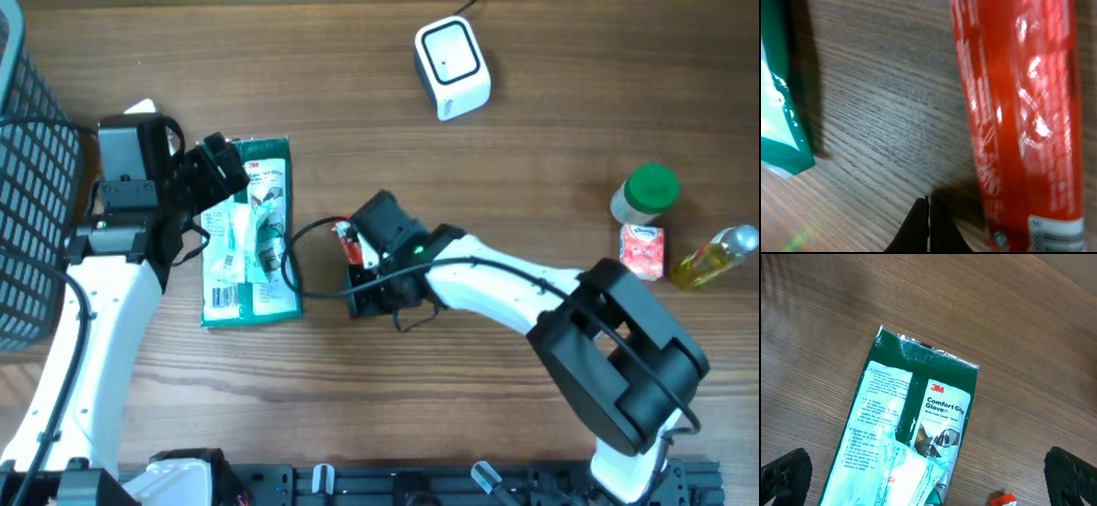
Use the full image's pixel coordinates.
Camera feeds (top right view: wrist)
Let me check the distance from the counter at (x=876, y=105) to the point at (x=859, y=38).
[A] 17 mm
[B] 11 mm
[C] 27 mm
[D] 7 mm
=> C
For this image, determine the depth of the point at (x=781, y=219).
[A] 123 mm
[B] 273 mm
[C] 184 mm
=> C
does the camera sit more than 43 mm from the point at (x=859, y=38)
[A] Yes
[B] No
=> A
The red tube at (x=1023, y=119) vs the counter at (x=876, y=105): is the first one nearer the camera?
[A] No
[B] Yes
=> B
